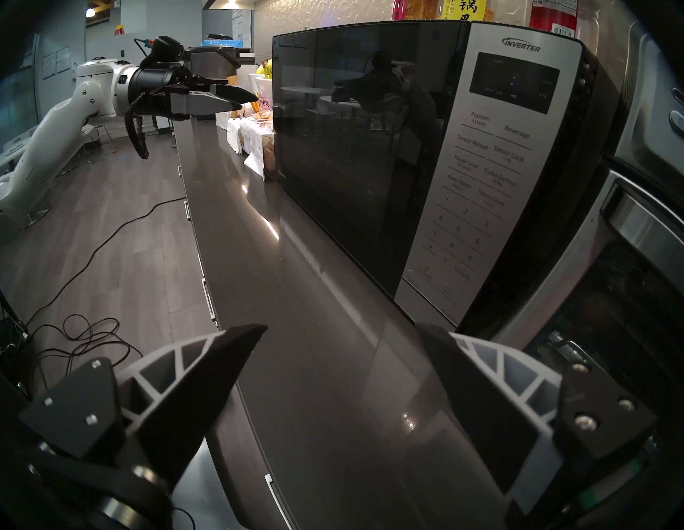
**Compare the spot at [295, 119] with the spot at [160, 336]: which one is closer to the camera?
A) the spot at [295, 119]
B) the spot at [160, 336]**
A

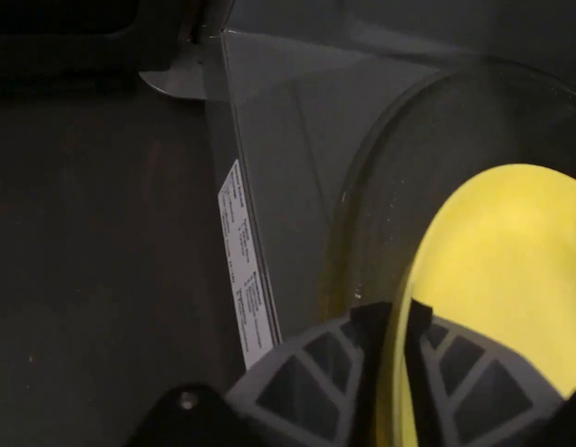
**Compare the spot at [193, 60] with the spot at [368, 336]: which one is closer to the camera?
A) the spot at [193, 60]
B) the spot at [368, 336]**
B

